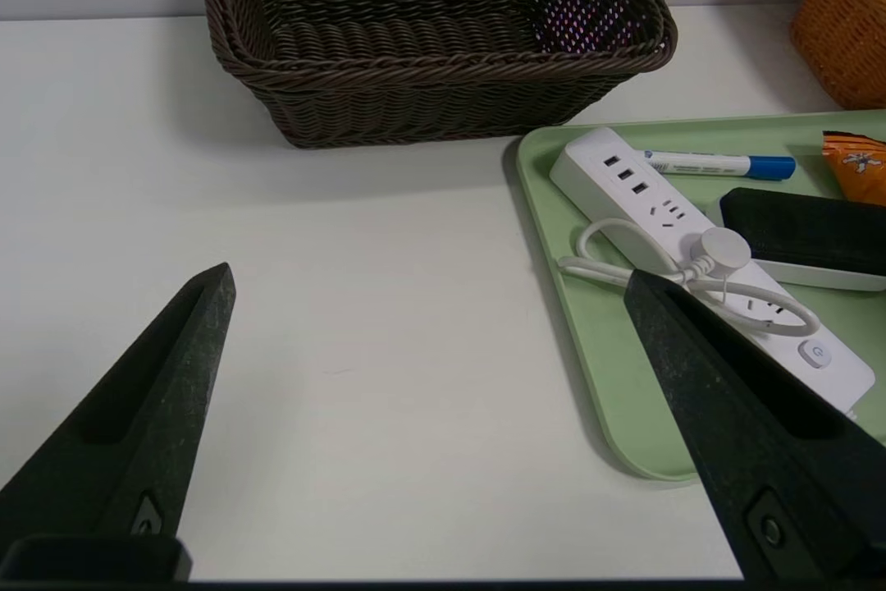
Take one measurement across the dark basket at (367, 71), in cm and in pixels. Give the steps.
Physical size ~ 24.6 cm
Edge pixels: (231, 73), (634, 73)
Size in the image = 634 - 231 = 403 px
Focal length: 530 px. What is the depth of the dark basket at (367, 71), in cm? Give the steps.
Distance = focal length * physical size / size in the image = 530 * 24.6 / 403 = 32.4 cm
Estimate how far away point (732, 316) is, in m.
0.318
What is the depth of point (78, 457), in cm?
7.1
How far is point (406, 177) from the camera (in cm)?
39.1
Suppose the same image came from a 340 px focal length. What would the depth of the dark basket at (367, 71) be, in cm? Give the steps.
Distance = focal length * physical size / size in the image = 340 * 24.6 / 403 = 20.8 cm
